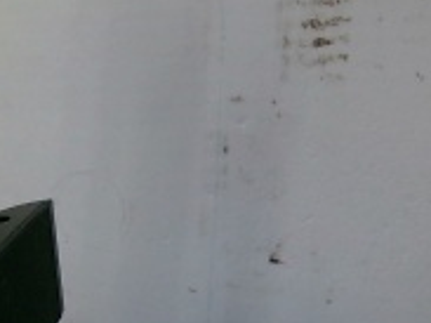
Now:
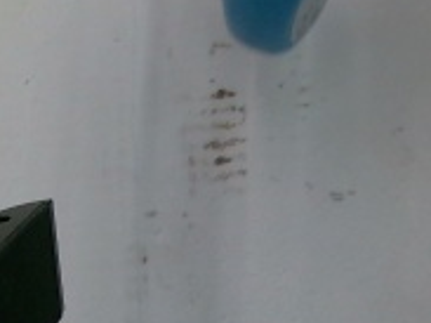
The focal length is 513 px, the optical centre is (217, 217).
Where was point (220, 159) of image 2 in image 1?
[319, 40]
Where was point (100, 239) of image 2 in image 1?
[178, 124]
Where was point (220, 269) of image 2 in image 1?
[308, 166]
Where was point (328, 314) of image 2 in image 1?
[426, 223]
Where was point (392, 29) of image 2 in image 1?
out of view
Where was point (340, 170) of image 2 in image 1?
out of view
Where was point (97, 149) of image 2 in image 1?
[181, 24]
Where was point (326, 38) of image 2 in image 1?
out of view
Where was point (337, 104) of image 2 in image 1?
out of view
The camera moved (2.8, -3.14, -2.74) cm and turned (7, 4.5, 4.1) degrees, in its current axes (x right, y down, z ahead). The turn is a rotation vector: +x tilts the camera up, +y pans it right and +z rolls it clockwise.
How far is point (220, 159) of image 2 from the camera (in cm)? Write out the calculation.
Match in image 1: (319, 40)
Lens distortion: small
Corrected for the turn = (319, 40) rotated by (-7, -4.5, -4.1) degrees = (265, 104)
Disparity in y = 104 − 159 = -55 px
Pixels from centre = 104 − 217 = -113 px
Depth = (focal length × move down − pixels from centre × move ahead) / disparity = (513 × (-3.14) − (-113) × (-2.74)) / (-55) = (-1610.82 − 309.62) / (-55) = -1920.44 / (-55) = 34.9 cm
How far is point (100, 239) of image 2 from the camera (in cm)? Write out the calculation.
Match in image 1: (178, 124)
Lens distortion: small
Corrected for the turn = (178, 124) rotated by (-7, -4.5, -4.1) degrees = (134, 191)
Disparity in y = 191 − 239 = -48 px
Pixels from centre = 191 − 217 = -26 px
Depth = (focal length × move down − pixels from centre × move ahead) / disparity = (513 × (-3.14) − (-26) × (-2.74)) / (-48) = (-1610.82 − 71.24) / (-48) = -1682.06 / (-48) = 35.0 cm
